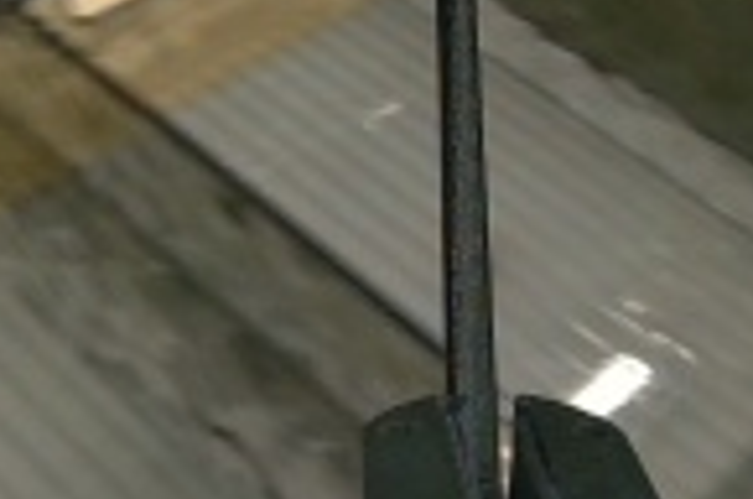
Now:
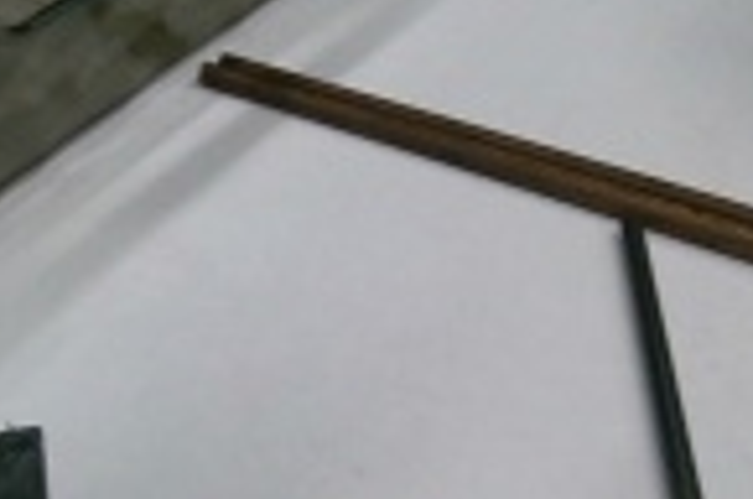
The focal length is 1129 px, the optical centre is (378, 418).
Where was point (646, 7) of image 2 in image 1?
out of view
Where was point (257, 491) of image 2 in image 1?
out of view
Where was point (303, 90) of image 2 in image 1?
out of view
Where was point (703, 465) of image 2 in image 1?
out of view
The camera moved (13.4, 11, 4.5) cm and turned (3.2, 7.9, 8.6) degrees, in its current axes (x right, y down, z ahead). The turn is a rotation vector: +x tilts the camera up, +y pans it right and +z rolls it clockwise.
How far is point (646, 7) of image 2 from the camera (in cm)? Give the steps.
In image 1: out of view, so can't triangulate
Estimated depth ≈ 28.4 cm
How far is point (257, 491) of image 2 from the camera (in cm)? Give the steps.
In image 1: out of view, so can't triangulate
Estimated depth ≈ 18.5 cm
